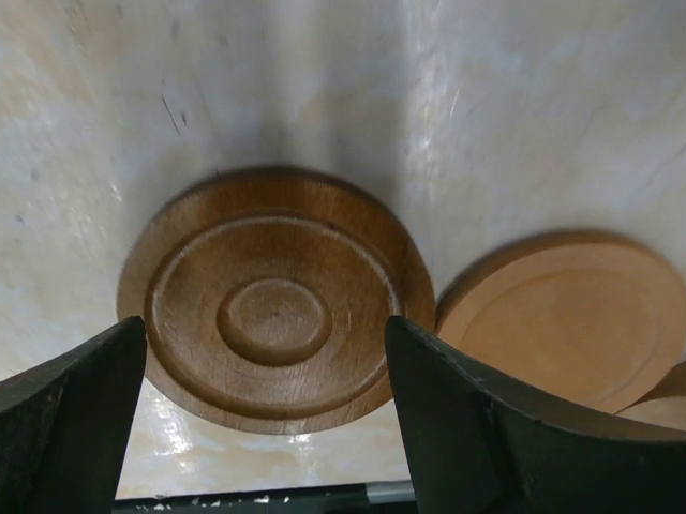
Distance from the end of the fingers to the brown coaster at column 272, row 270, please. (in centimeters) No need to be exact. 2
